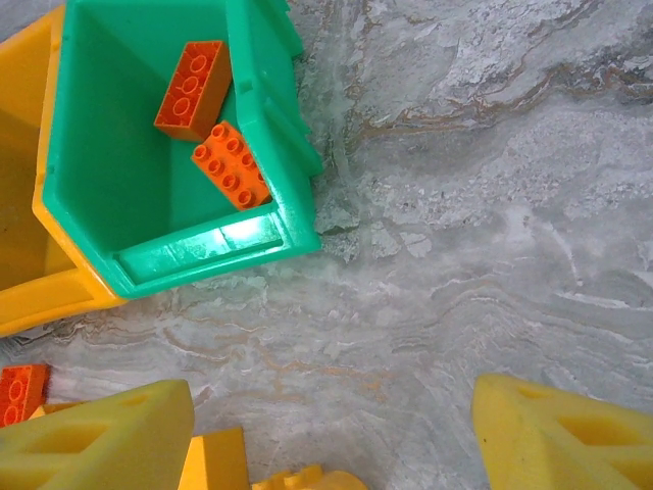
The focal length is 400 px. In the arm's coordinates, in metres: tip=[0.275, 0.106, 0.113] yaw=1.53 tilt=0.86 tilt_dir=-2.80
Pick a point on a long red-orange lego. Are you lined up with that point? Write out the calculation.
Long red-orange lego: pixel (200, 82)
Spot straight below the gripper: (421, 389)
Offset right in the picture ≈ -0.117 m
Offset up in the picture ≈ 0.190 m
Picture right, in the arm's axes = (cos(yaw), sin(yaw)) = (cos(1.53), sin(1.53)) = (0.041, 0.999)
Picture up, in the arm's axes = (-sin(yaw), cos(yaw)) = (-0.999, 0.041)
Move = offset right × picture right + offset up × picture up = -0.117 × (0.041, 0.999) + 0.190 × (-0.999, 0.041) = (-0.195, -0.109) m
Goal = tip + move = (0.275, 0.106) + (-0.195, -0.109) = (0.080, -0.003) m
Distance to move = √((-0.195)² + (-0.109)²) = 0.223 m
Lined up (within 0.02 m)? 0.223 ≥ 0.02, so no
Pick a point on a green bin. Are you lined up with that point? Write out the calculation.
Green bin: pixel (150, 222)
Spot straight below the gripper: (421, 389)
Offset right in the picture ≈ -0.148 m
Offset up in the picture ≈ 0.099 m
Picture right, in the arm's axes = (cos(yaw), sin(yaw)) = (cos(1.53), sin(1.53)) = (0.041, 0.999)
Picture up, in the arm's axes = (-sin(yaw), cos(yaw)) = (-0.999, 0.041)
Move = offset right × picture right + offset up × picture up = -0.148 × (0.041, 0.999) + 0.099 × (-0.999, 0.041) = (-0.105, -0.144) m
Goal = tip + move = (0.275, 0.106) + (-0.105, -0.144) = (0.170, -0.038) m
Distance to move = √((-0.105)² + (-0.144)²) = 0.178 m
Lined up (within 0.02 m)? 0.178 ≥ 0.02, so no
